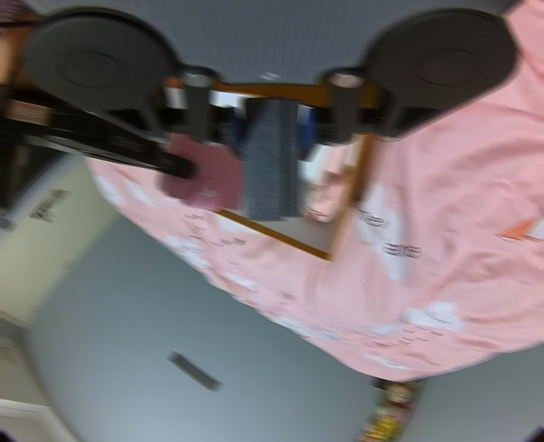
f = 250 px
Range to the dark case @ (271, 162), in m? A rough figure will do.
The range from the camera to the dark case @ (271, 162) is 0.13 m.
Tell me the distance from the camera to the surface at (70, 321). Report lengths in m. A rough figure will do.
From the look of it, the surface at (70, 321) is 1.71 m from the camera.
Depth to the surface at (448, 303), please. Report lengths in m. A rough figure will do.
Relative to the camera, the surface at (448, 303) sits at a depth of 0.35 m.
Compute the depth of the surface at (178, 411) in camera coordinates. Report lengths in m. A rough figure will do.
The picture puts the surface at (178, 411) at a depth of 1.44 m.
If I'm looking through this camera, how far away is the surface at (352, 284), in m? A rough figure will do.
The surface at (352, 284) sits 0.41 m from the camera.
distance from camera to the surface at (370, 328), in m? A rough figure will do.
The scene depth at the surface at (370, 328) is 0.43 m.
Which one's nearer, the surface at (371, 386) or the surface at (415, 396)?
Comparing how far the surface at (371, 386) and the surface at (415, 396) are from the camera, the nearer is the surface at (415, 396).
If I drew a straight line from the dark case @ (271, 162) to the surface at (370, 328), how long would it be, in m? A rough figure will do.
The segment joining the dark case @ (271, 162) and the surface at (370, 328) has a length of 0.43 m.
